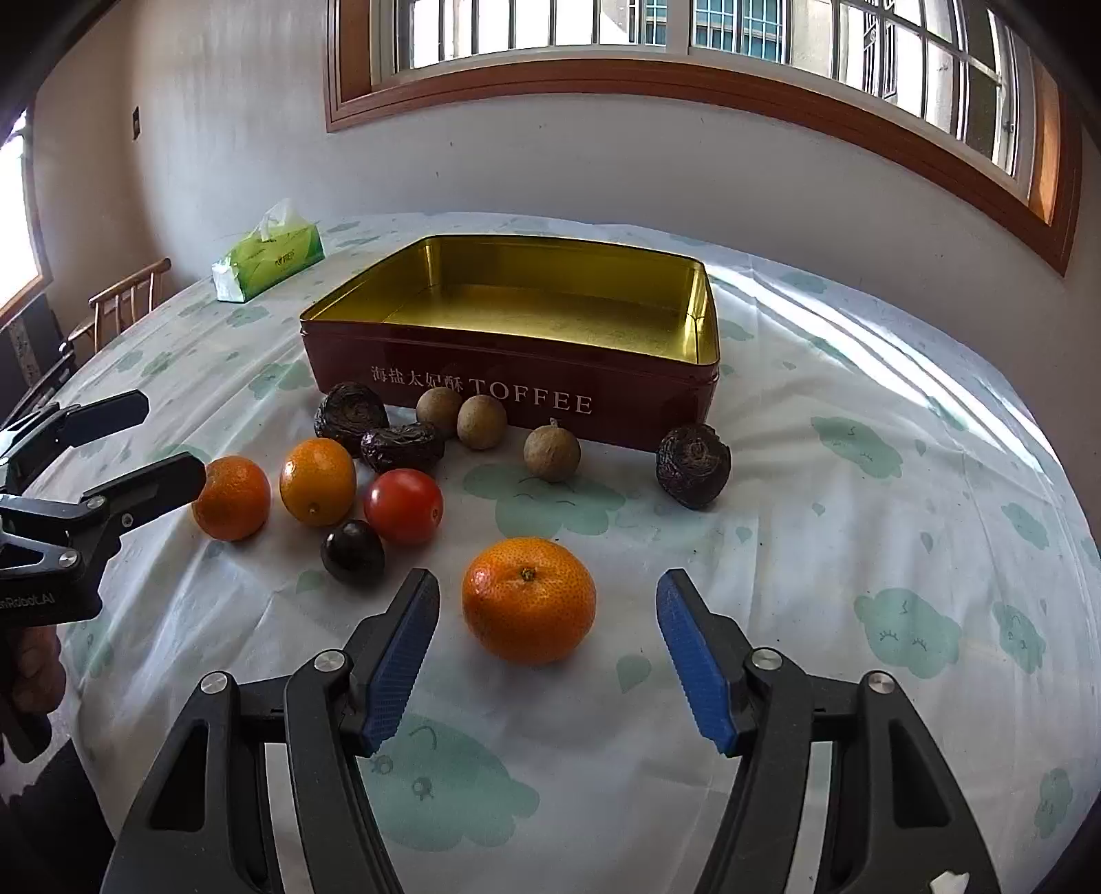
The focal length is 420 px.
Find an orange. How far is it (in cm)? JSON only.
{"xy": [231, 497], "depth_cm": 14.5}
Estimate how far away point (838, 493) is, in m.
0.183
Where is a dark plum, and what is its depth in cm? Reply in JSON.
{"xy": [353, 552], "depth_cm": 13.7}
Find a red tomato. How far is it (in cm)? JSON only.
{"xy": [403, 506], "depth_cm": 15.0}
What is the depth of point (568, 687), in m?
0.125
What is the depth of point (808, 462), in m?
0.198
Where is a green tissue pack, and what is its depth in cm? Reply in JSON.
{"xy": [269, 265], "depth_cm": 38.4}
